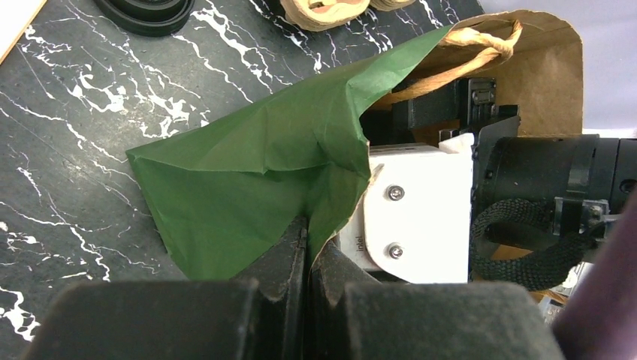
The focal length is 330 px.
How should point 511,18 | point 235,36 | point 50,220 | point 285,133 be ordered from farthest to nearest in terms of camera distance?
point 235,36, point 50,220, point 511,18, point 285,133

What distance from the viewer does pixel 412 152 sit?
0.357ft

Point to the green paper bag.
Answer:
(240, 172)

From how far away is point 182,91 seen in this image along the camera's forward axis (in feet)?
1.06

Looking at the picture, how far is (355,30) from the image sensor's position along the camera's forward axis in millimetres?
427

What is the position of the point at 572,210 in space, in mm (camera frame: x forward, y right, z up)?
(129, 105, -11)

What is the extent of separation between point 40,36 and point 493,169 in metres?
0.35

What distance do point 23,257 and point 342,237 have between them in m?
0.30

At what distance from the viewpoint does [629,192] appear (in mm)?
121

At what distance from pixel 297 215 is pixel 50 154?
0.837 ft

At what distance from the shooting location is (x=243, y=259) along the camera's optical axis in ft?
0.56

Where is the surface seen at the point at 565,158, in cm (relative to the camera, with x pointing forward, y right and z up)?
(13.7, 10.8, 1.1)

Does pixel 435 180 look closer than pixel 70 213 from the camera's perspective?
Yes

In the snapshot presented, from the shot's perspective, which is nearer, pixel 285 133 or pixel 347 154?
pixel 347 154

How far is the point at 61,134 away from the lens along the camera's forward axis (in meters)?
0.28

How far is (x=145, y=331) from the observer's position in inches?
1.18

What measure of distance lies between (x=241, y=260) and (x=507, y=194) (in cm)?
13.4

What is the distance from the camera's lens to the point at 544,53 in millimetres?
179
